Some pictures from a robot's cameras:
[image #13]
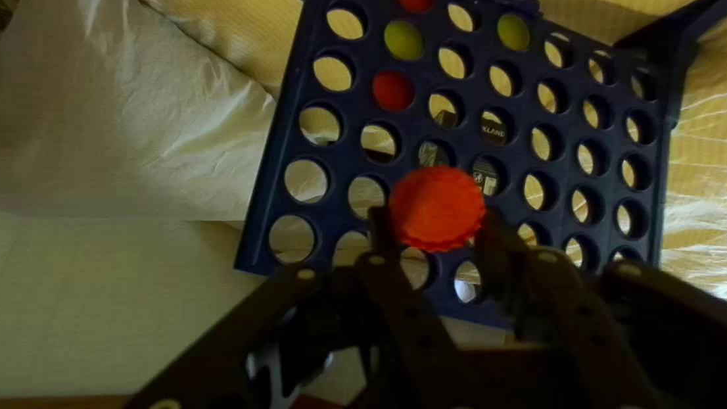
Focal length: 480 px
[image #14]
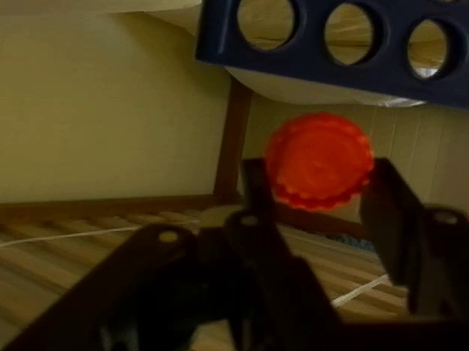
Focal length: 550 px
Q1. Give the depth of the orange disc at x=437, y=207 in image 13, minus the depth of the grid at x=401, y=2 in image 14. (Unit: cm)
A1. -5.8 cm

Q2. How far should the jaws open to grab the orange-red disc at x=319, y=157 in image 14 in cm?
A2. 3.1 cm

